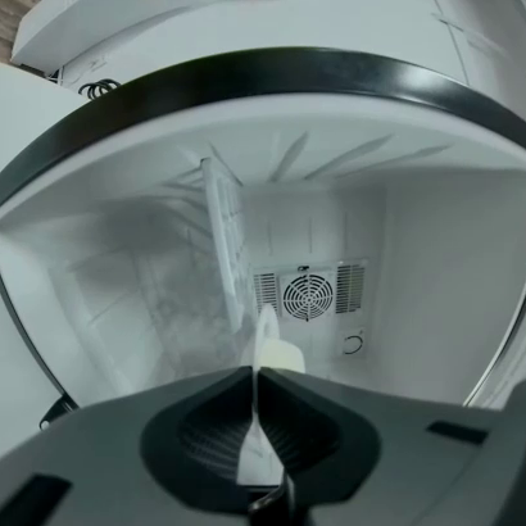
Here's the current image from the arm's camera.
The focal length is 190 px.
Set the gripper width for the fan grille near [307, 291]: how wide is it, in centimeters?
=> Somewhere near 8.3 centimeters.
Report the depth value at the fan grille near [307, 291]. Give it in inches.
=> 11.6 inches or so.
